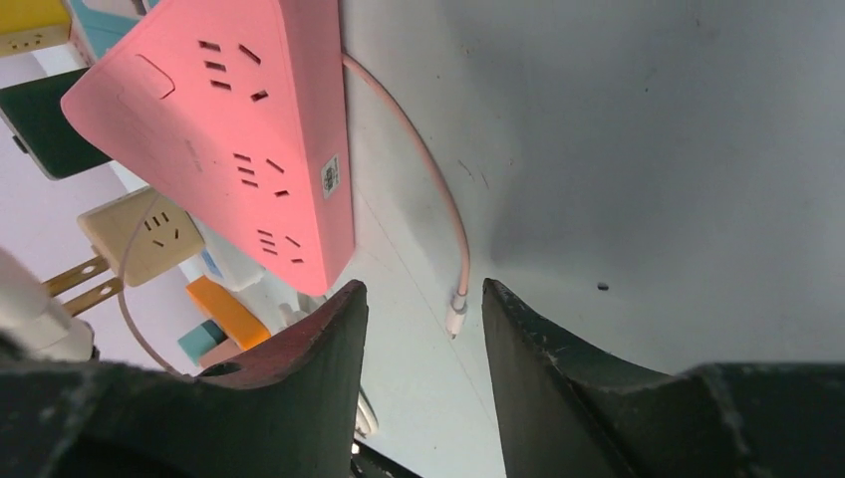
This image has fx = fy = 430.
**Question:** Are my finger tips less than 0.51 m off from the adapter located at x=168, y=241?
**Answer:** Yes

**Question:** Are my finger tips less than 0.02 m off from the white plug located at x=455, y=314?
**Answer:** No

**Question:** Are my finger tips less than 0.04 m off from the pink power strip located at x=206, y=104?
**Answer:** No

